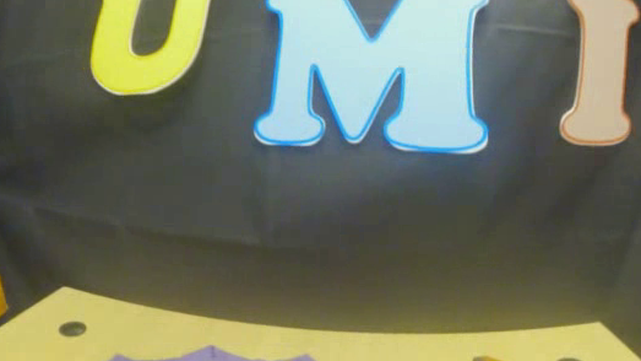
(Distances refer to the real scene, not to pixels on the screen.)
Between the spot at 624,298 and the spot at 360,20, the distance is 74 centimetres.
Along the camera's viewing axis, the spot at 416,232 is 59 centimetres out.
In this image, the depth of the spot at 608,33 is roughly 48 centimetres.
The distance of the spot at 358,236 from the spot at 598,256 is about 44 centimetres.
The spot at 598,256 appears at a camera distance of 56 centimetres.
